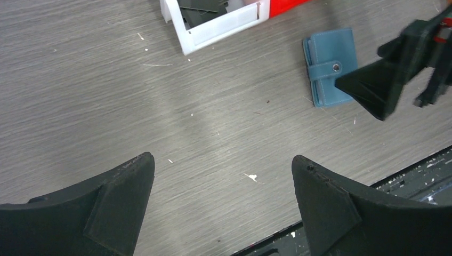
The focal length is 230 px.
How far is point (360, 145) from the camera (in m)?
0.376
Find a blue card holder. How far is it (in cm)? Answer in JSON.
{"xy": [330, 52], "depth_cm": 32.2}
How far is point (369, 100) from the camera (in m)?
0.259
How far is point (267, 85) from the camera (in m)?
0.334
